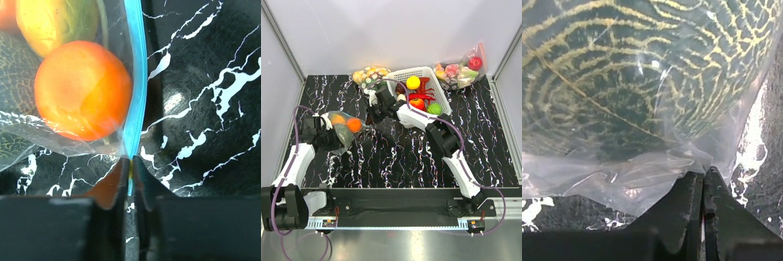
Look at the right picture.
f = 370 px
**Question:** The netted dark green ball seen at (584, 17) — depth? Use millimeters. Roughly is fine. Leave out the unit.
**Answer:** 101

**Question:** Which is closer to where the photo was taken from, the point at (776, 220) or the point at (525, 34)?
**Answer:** point at (525, 34)

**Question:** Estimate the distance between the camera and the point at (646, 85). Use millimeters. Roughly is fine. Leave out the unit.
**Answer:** 116

